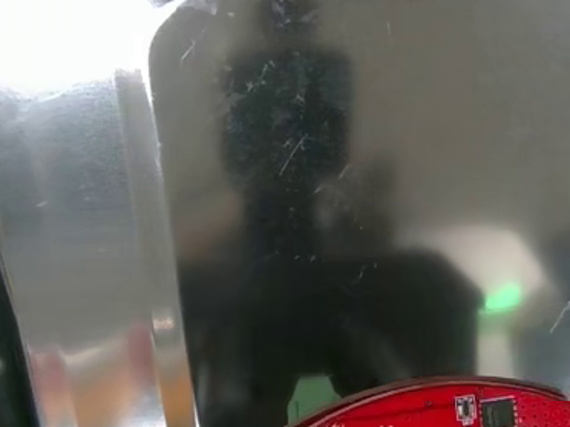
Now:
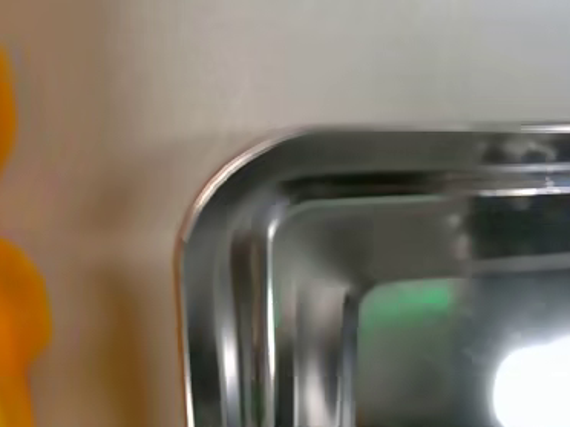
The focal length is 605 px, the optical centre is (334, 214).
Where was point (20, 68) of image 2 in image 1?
out of view
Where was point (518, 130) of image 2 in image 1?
out of view
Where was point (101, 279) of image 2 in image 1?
out of view
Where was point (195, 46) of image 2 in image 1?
out of view
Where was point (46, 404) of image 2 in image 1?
out of view
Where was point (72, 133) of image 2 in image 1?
out of view
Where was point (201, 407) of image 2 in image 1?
out of view
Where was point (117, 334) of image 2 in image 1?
out of view
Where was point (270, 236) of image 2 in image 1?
out of view
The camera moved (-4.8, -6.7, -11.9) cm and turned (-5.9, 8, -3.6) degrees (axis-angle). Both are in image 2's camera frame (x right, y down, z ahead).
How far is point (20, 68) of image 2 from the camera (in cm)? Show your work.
Same point in image 1: out of view, so can't triangulate
Depth by eye ≈ 16.4 cm
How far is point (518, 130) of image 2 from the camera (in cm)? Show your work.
Same point in image 1: out of view, so can't triangulate
Depth by eye ≈ 16.3 cm
